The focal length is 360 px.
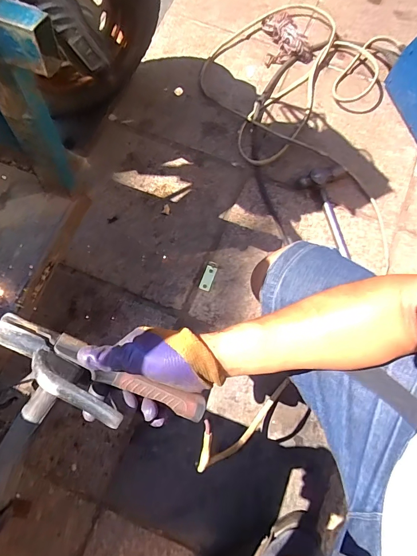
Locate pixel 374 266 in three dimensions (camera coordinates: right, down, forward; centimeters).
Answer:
(40.3, -2.8, 87.1)

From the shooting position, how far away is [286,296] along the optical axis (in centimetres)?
49.0

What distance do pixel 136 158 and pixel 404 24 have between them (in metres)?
0.914

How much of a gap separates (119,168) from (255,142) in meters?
0.365

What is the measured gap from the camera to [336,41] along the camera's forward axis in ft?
3.447

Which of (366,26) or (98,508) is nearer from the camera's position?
(98,508)

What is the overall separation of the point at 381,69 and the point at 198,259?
30.04 inches

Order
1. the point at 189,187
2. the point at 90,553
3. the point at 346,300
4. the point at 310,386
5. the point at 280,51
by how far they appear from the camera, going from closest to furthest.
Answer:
the point at 346,300
the point at 310,386
the point at 90,553
the point at 189,187
the point at 280,51

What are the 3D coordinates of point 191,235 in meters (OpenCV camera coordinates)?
(-0.043, -0.104, 0.890)

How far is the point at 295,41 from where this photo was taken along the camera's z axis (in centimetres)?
102.9

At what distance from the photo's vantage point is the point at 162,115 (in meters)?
1.010

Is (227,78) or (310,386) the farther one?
(227,78)

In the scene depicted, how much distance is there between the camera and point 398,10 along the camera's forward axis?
1.110 m

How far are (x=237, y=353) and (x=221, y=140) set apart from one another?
710 mm

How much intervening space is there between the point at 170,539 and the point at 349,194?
34.40 inches

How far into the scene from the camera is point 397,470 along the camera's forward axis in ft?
1.279

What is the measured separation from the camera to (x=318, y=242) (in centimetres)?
89.1

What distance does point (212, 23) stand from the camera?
1083mm

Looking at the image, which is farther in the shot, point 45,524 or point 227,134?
point 227,134

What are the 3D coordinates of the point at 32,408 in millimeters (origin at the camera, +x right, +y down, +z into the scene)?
(-222, 165, 453)

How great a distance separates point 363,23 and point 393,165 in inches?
19.31

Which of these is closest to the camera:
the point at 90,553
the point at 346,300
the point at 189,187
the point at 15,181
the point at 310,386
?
the point at 346,300

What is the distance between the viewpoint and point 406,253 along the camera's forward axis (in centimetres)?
87.8
